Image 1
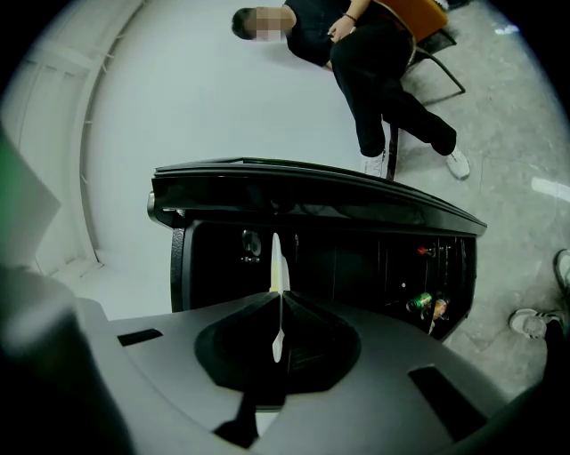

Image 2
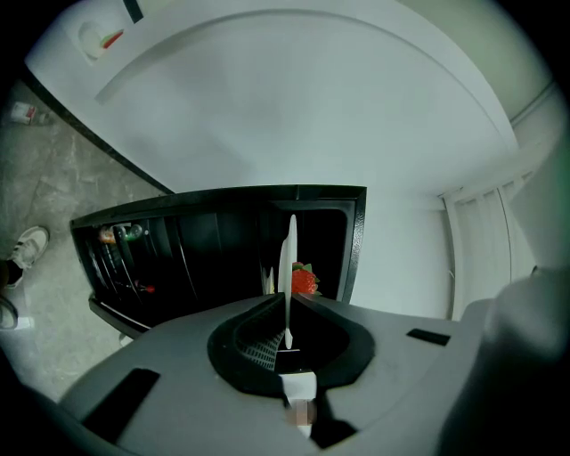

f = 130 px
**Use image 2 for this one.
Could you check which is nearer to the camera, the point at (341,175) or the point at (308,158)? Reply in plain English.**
Looking at the point at (341,175) and the point at (308,158), the camera sits closer to the point at (308,158).

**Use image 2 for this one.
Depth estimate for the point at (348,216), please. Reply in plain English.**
The range from the camera to the point at (348,216) is 0.196m.

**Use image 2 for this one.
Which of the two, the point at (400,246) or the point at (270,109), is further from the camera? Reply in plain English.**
Out of the point at (400,246) and the point at (270,109), the one further from the camera is the point at (400,246).

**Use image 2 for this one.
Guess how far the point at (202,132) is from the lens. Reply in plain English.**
The camera is separated from the point at (202,132) by 0.431m.

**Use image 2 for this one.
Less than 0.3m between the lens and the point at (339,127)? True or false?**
False

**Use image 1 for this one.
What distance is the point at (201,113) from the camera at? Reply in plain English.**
The depth of the point at (201,113) is 0.559m.

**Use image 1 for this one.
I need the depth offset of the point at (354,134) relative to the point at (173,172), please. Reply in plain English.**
The range offset of the point at (354,134) beyond the point at (173,172) is 0.576m.

